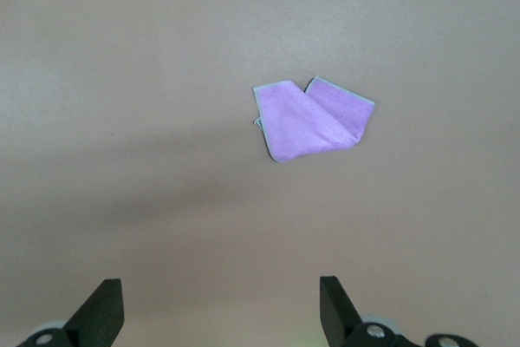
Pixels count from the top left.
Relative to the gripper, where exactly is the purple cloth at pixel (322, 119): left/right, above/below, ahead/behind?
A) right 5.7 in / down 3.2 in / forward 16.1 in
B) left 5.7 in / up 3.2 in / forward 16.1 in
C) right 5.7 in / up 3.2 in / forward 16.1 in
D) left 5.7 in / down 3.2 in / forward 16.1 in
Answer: C
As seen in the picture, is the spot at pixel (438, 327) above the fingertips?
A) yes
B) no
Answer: B
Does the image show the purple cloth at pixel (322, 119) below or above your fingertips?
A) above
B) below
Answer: A
